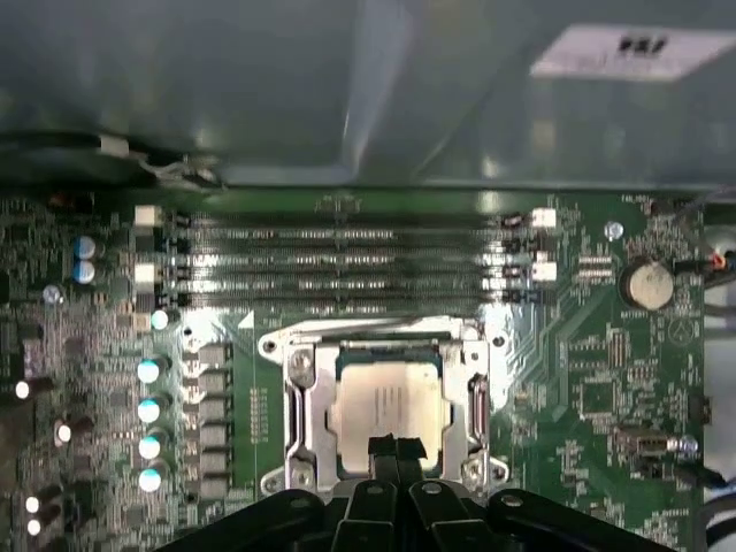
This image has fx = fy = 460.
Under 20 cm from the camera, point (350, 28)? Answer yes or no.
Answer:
yes
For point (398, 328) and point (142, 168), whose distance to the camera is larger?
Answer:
point (398, 328)
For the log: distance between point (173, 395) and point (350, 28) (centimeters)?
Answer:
15.5
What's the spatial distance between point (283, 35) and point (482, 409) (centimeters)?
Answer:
15.7
